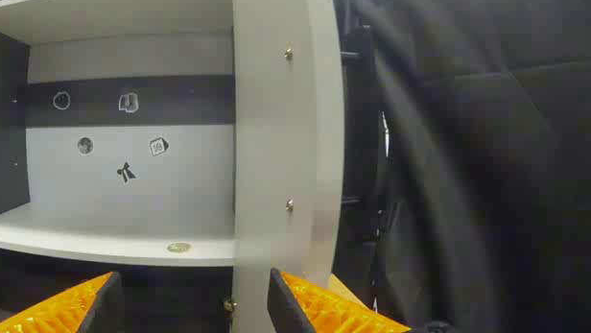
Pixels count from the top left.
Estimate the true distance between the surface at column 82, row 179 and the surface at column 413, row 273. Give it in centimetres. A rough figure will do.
Approximately 103 cm
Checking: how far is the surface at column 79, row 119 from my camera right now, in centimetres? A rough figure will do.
Approximately 55 cm
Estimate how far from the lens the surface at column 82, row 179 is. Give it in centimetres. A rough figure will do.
Approximately 56 cm
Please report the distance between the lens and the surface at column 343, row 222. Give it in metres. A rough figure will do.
Approximately 1.15 m
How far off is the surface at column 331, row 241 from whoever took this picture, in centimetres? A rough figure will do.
Approximately 14 cm
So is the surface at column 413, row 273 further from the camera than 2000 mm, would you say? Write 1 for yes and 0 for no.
0
